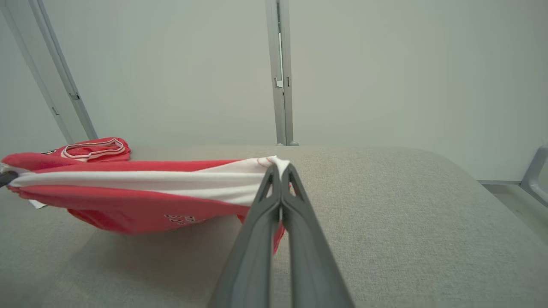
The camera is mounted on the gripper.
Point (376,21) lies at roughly 62 cm from the camera.
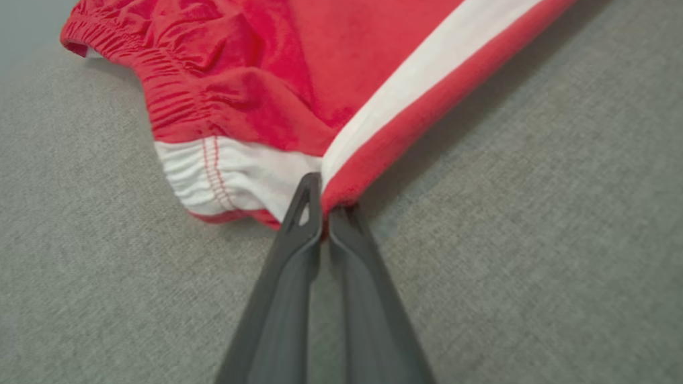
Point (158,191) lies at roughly 12 cm from the camera.
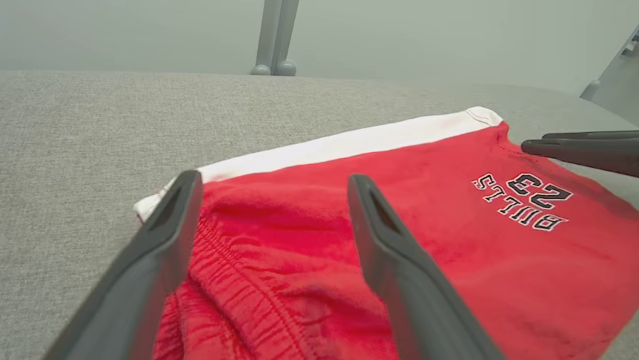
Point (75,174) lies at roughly 18 cm from the camera.
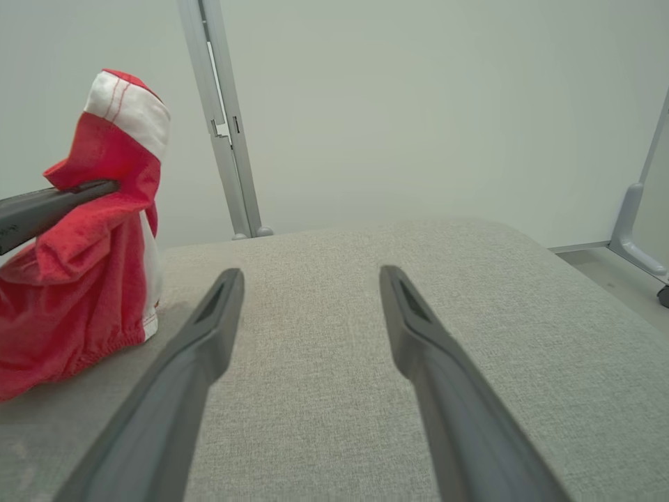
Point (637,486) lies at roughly 19 cm from the camera.
